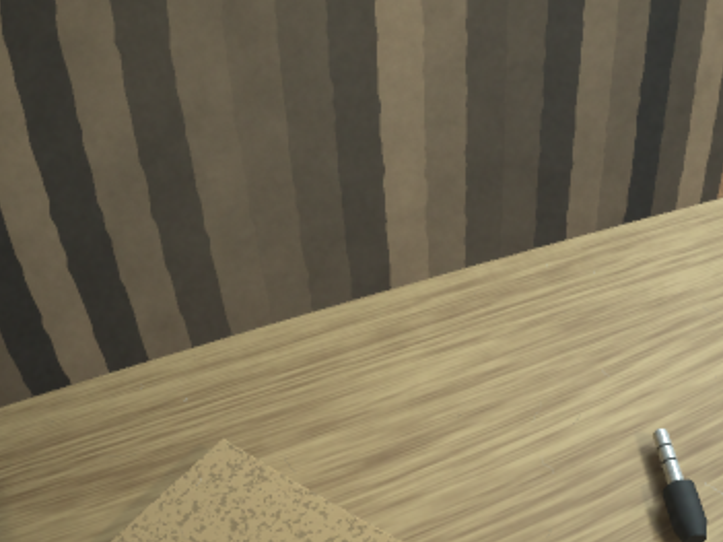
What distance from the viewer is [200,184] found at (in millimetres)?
599

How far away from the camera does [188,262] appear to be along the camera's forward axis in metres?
0.633

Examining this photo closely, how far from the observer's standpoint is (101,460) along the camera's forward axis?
27.8 centimetres

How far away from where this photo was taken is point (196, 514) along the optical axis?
22.5 cm

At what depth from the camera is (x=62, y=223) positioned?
0.570 metres

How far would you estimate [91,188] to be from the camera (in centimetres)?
56.5

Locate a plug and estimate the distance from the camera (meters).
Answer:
(680, 495), 0.217 meters

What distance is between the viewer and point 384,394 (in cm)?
29.6

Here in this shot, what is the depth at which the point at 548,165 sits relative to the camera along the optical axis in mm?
717
